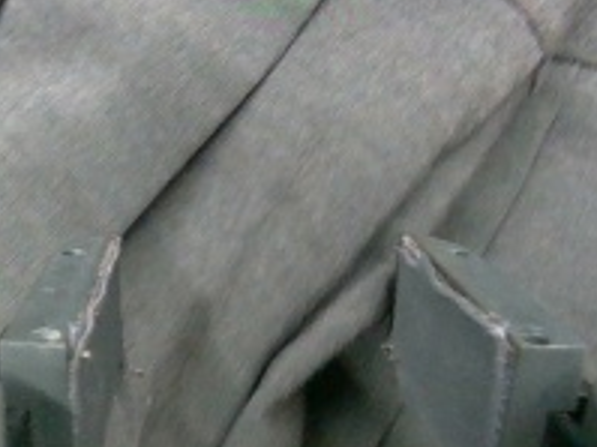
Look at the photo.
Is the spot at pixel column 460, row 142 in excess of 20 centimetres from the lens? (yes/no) No.
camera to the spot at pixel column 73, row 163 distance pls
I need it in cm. 12.4 centimetres.
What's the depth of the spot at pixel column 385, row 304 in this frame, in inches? 4.3 inches.
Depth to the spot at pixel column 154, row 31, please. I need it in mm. 139 millimetres.
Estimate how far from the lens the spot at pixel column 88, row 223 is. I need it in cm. 11.9 centimetres.
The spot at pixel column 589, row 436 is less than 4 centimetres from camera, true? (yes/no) No.
